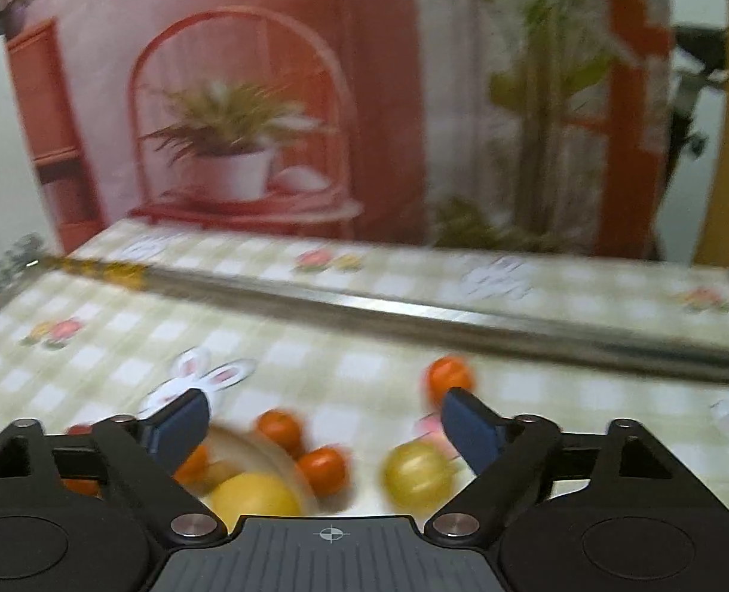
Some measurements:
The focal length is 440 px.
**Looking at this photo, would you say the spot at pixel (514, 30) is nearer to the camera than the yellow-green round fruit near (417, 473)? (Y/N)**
N

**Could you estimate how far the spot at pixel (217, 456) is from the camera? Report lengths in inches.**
10.7

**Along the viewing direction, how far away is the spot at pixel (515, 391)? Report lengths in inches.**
12.9

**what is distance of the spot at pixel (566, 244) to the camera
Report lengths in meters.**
0.678

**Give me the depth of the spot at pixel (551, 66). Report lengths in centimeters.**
53.7

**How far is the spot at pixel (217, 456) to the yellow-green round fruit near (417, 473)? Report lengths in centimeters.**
13.2

